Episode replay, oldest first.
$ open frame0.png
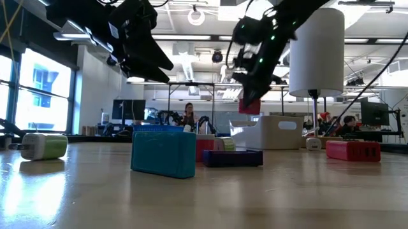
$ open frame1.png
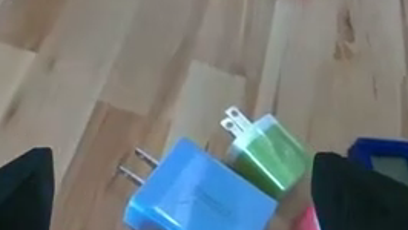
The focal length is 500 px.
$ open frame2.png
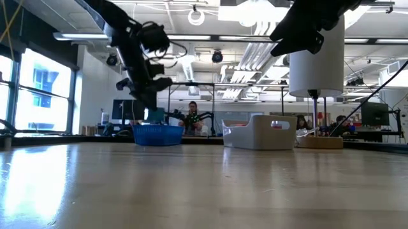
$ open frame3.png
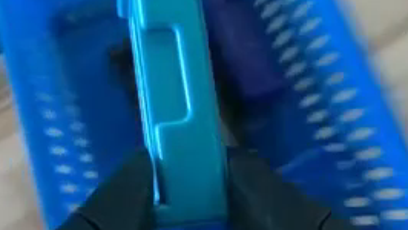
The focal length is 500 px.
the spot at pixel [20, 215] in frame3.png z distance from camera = 210 mm
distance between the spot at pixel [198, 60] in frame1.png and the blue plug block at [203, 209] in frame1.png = 115 mm
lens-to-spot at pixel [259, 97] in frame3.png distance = 189 mm
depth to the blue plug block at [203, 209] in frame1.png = 230 mm
